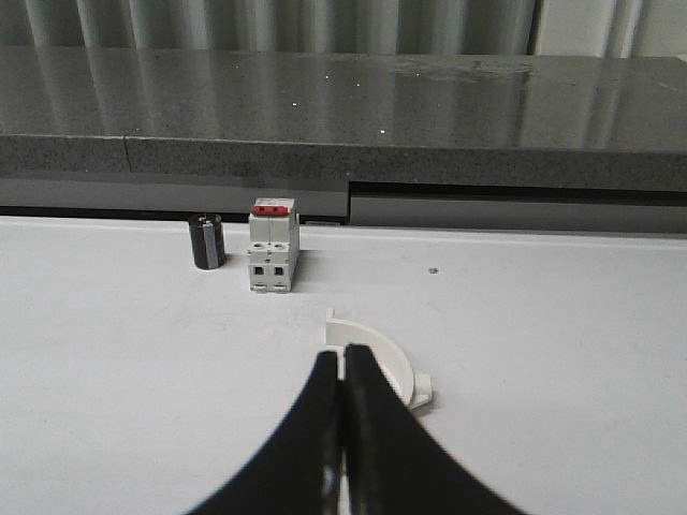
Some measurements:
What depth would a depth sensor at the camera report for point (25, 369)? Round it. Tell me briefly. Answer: Maybe 15 inches.
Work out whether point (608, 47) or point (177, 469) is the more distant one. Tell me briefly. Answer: Point (608, 47).
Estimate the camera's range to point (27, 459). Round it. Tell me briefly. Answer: 12 inches or so.
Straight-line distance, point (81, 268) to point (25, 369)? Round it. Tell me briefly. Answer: ~5 inches
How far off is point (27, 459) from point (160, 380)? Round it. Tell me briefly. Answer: Somewhere around 3 inches.
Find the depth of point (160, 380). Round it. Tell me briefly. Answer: 15 inches.
